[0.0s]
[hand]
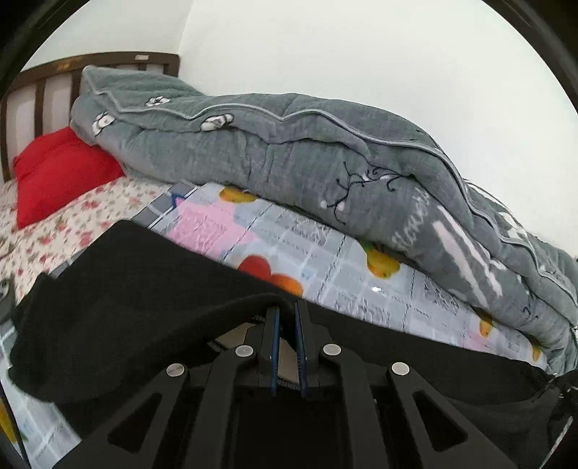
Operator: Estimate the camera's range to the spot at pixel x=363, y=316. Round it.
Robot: 10 inches
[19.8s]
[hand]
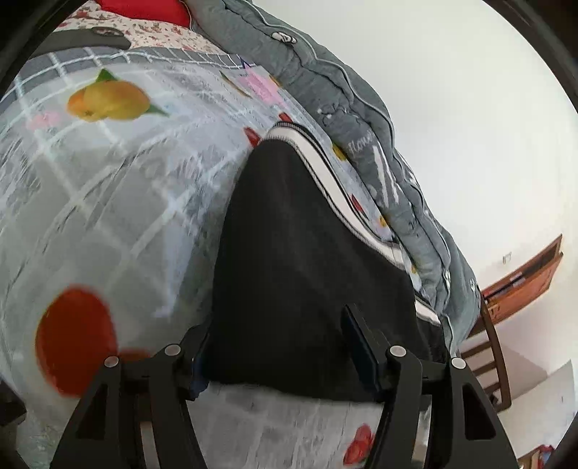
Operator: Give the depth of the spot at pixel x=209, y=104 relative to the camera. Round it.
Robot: 7 inches
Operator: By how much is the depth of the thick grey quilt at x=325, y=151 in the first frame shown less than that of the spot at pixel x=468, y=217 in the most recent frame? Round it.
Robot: 20 inches
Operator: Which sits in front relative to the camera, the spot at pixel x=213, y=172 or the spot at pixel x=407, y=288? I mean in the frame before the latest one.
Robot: the spot at pixel x=407, y=288
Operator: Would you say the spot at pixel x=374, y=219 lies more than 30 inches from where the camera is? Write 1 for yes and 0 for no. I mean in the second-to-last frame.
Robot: 0
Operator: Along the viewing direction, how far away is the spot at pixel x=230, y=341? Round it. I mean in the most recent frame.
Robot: 3 inches
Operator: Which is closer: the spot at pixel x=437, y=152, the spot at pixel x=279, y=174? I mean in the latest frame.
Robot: the spot at pixel x=279, y=174
